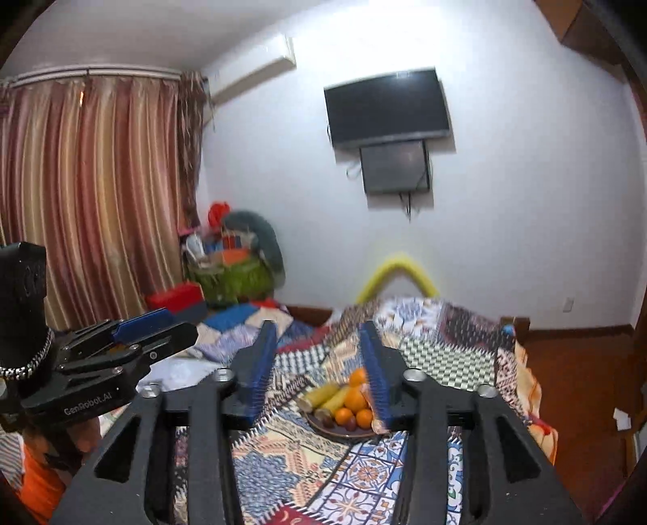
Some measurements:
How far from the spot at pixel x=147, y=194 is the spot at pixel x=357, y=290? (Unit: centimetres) 177 centimetres
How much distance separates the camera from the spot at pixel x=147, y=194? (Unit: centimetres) 158 centimetres
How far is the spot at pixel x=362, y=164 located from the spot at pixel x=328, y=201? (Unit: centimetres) 36 centimetres
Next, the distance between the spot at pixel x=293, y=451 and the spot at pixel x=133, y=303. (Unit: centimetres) 181 centimetres
